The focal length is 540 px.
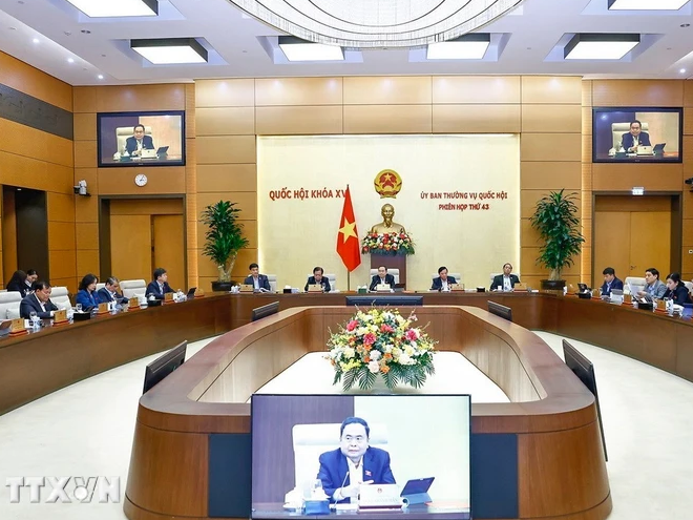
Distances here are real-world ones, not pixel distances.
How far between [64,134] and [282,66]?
185 inches

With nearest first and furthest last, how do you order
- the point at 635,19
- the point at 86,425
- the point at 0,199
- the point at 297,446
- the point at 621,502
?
1. the point at 297,446
2. the point at 621,502
3. the point at 86,425
4. the point at 635,19
5. the point at 0,199

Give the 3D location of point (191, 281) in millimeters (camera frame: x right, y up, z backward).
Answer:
(-3092, -420, -10978)

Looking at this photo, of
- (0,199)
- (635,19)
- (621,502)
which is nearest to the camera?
(621,502)

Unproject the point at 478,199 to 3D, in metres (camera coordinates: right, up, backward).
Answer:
(2.54, 1.17, -10.27)

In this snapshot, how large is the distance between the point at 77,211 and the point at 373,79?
645 cm

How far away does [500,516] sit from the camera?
2142 millimetres

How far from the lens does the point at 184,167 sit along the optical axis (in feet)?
35.2

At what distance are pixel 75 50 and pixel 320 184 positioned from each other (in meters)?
4.52

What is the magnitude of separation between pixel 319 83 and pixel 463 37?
3365mm

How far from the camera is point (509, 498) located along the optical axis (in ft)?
7.03

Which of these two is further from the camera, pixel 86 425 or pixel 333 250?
pixel 333 250

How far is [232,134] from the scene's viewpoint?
10471 millimetres

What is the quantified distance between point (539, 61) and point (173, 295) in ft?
22.4

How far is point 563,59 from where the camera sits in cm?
871

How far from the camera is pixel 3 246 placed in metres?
10.3

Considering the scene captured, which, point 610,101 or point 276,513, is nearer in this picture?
point 276,513

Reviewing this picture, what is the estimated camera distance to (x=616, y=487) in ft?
9.30

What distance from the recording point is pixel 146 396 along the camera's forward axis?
8.44 ft

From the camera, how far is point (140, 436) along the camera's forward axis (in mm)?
2416

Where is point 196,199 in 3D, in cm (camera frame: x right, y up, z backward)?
(-290, 119, -1067)

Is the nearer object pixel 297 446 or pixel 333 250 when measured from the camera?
pixel 297 446

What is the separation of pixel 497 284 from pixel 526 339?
4.65m
